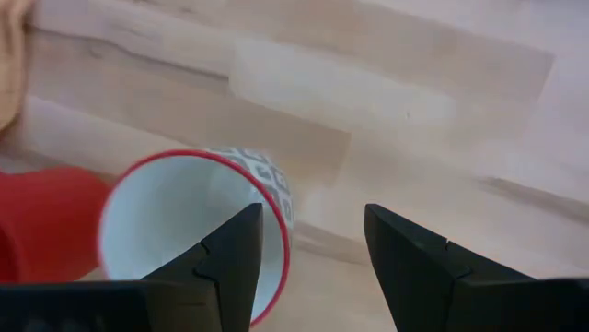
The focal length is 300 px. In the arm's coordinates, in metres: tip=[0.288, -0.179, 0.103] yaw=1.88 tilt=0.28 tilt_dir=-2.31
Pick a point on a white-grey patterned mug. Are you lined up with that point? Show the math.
White-grey patterned mug: at (185, 188)
Spot straight below the gripper: (330, 173)
Gap right in the picture ≈ -0.065 m
Gap up in the picture ≈ 0.005 m, after correcting for the viewing angle (in raw pixels, the point is below the landing spot)
Picture right, in the arm's axes = (cos(yaw), sin(yaw)) = (cos(1.88), sin(1.88)) = (-0.304, 0.953)
Picture up, in the arm's axes = (-sin(yaw), cos(yaw)) = (-0.953, -0.304)
Move = gap right · picture right + gap up · picture up = -0.065 · (-0.304, 0.953) + 0.005 · (-0.953, -0.304) = (0.015, -0.063) m
New position = tip + move = (0.288, -0.179) + (0.015, -0.063) = (0.303, -0.242) m
Distance to move = √(0.015² + (-0.063)²) = 0.065 m
Lined up (within 0.02 m)? 0.065 ≥ 0.02, so no
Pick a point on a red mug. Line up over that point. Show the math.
Red mug: at (51, 198)
Spot straight below the gripper: (330, 173)
Gap right in the picture ≈ -0.168 m
Gap up in the picture ≈ -0.009 m
Picture right, in the arm's axes = (cos(yaw), sin(yaw)) = (cos(1.88), sin(1.88)) = (-0.304, 0.953)
Picture up, in the arm's axes = (-sin(yaw), cos(yaw)) = (-0.953, -0.304)
Move = gap right · picture right + gap up · picture up = -0.168 · (-0.304, 0.953) + (-0.009) · (-0.953, -0.304) = (0.060, -0.157) m
New position = tip + move = (0.288, -0.179) + (0.060, -0.157) = (0.348, -0.336) m
Distance to move = √(0.060² + (-0.157)²) = 0.168 m
Lined up before moving (within 0.02 m)? 0.168 ≥ 0.02, so no
